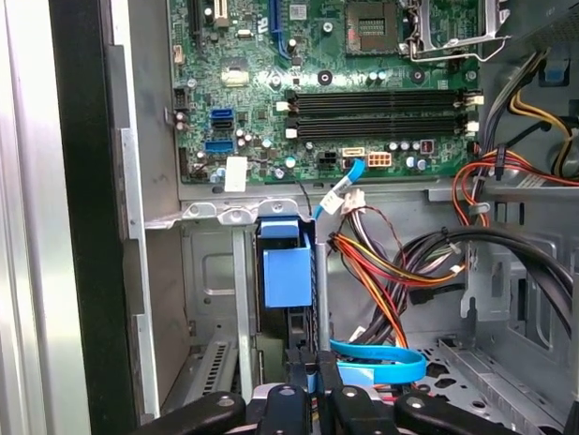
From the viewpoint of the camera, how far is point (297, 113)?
29.5 centimetres

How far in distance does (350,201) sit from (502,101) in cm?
14.2

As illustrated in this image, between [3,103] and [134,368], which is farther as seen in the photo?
[3,103]

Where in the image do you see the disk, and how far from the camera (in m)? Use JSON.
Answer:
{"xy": [289, 277], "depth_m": 0.165}

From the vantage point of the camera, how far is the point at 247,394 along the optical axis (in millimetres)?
171

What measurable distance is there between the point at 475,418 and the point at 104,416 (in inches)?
5.50

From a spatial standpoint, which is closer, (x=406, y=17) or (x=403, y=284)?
(x=403, y=284)

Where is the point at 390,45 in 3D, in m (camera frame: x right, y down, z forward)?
(0.080, -0.137, 0.296)

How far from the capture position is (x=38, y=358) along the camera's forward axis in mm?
321

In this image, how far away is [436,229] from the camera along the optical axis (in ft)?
1.06

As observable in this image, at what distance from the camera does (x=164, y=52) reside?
0.28m

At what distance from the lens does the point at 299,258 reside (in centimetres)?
16.5

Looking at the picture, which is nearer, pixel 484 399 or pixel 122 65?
pixel 122 65

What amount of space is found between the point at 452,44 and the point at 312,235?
0.21 m

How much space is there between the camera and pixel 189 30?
0.29 m

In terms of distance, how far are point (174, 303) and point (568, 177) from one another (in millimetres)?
336

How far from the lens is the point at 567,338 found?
22.0 cm

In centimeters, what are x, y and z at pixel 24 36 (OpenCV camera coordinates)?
(-21.6, -14.8, 30.1)
